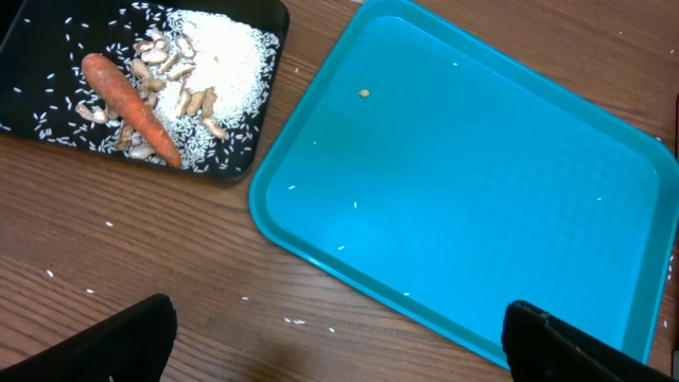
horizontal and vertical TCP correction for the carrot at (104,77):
Left by 7.9 inches, up by 1.2 inches
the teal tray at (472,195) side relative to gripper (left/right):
Right
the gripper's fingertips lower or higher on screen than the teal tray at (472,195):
Lower
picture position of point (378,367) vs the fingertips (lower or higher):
Lower
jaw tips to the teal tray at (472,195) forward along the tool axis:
9.7 inches
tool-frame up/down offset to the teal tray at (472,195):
Down by 3.4 inches
